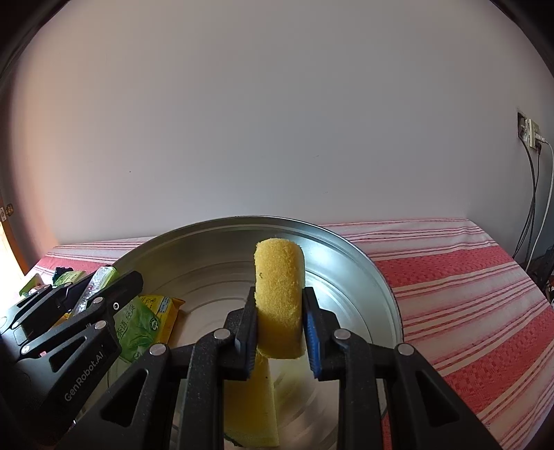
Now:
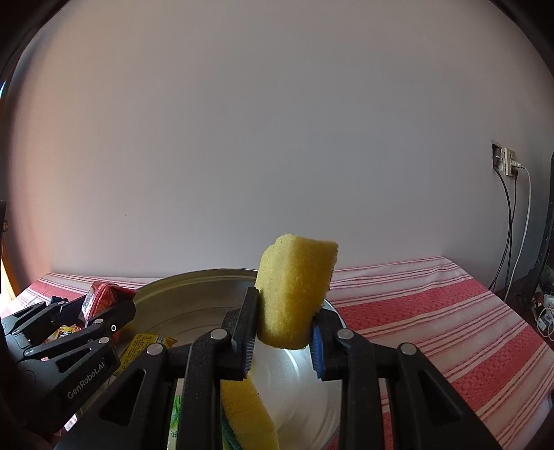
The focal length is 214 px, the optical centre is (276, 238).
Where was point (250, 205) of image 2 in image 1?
[264, 148]
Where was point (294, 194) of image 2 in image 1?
[313, 136]
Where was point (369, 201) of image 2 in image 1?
[395, 149]
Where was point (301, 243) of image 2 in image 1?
moved
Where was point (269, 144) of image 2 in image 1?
[284, 83]
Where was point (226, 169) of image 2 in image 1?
[237, 111]
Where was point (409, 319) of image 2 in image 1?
[440, 280]
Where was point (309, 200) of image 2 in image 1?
[330, 143]
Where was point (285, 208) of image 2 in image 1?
[303, 152]
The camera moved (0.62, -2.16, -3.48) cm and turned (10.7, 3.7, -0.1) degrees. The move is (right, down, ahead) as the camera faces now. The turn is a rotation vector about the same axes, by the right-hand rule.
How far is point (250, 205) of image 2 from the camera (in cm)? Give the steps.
Same point in image 1: (264, 148)
Lens distortion: too large to triangulate
Depth by eye ≈ 35.5 cm
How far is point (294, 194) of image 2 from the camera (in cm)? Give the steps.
Same point in image 1: (313, 136)
Lens distortion: too large to triangulate
Depth by eye ≈ 34.9 cm
